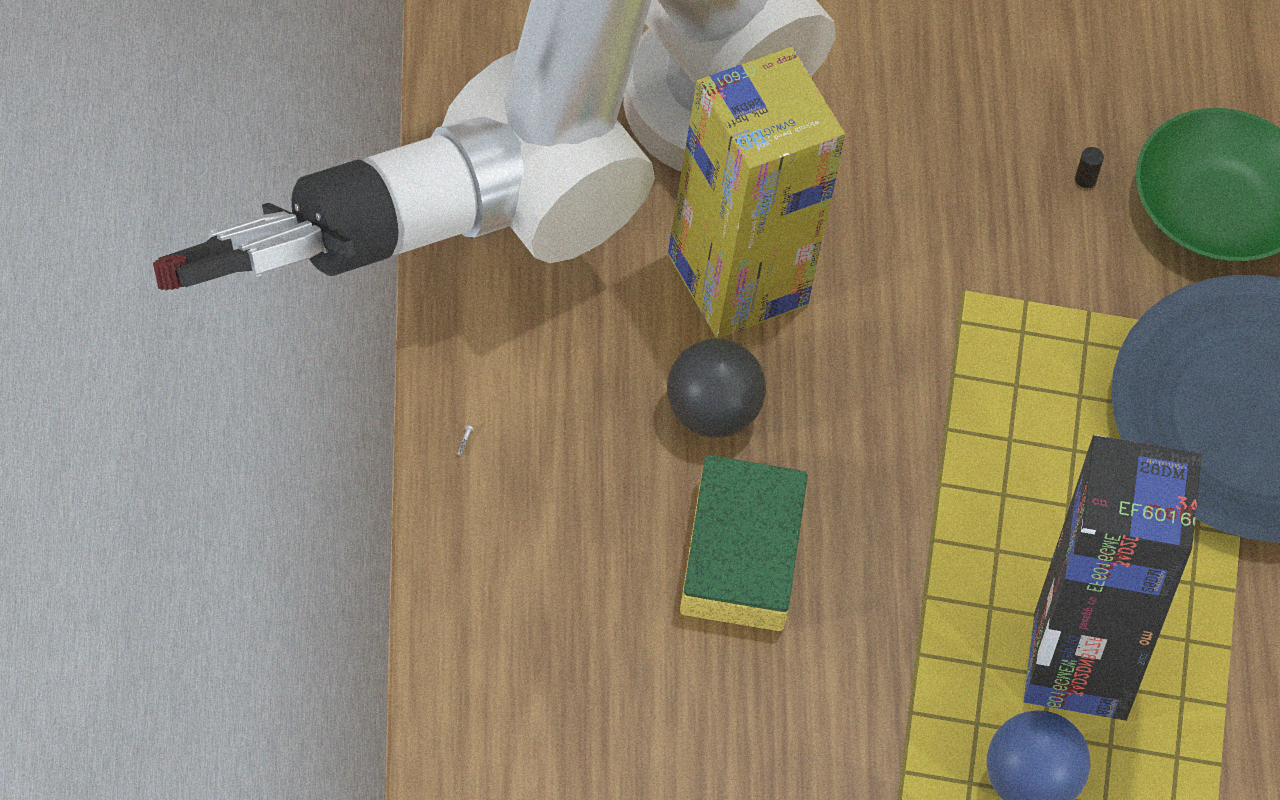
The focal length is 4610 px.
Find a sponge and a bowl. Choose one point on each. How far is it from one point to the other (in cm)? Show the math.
Sponge: at (744, 543), depth ≈ 303.6 cm
Bowl: at (1214, 183), depth ≈ 325.9 cm
Difference across the image ≈ 41.8 cm
Depth difference = 325.9 − 303.6 = 22.3 cm
Total distance = √(difference across the image² + depth difference²) = √(41.8² + 22.3²) = 47.4 cm
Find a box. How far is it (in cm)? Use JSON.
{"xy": [1112, 576], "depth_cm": 287.6}
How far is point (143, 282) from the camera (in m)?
4.058
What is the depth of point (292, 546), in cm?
393.1
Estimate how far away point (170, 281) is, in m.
2.968
